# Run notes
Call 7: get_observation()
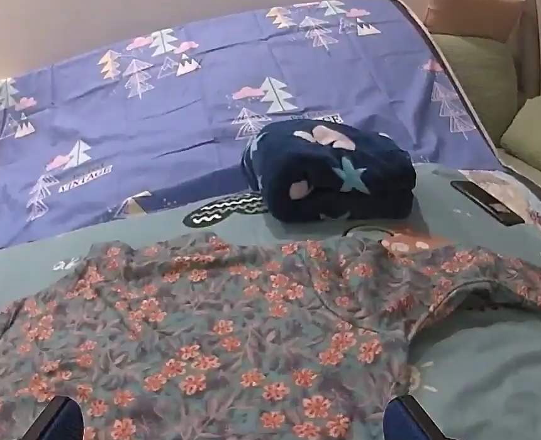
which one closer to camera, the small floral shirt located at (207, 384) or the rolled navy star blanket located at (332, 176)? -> the small floral shirt
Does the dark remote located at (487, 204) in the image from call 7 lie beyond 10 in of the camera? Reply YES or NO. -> YES
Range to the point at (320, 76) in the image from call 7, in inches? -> approx. 43.6 in
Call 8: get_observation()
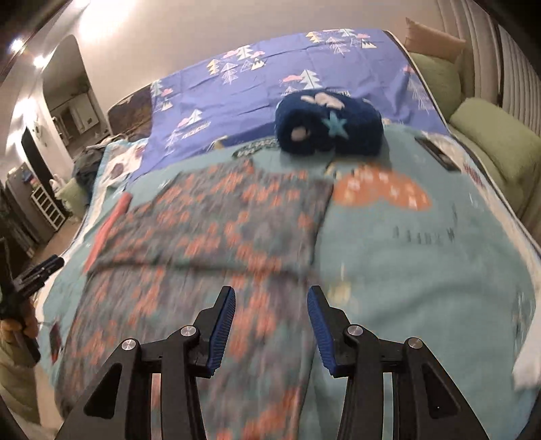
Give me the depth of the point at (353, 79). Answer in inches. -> approx. 26.8 in
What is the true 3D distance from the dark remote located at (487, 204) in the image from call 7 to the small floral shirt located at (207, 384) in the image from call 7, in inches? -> approx. 23.2 in
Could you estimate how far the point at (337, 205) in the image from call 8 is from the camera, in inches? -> approx. 10.1 in
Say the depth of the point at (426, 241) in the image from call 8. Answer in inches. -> approx. 7.6 in
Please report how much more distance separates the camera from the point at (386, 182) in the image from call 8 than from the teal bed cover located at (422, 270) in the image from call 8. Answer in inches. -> approx. 4.1 in
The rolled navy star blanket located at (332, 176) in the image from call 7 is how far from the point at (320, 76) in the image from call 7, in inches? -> approx. 29.2 in
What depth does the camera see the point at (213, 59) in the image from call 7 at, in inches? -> approx. 45.7 in
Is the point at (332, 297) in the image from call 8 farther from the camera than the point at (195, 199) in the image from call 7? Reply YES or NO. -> NO
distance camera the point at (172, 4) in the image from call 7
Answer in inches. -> approx. 48.9 in
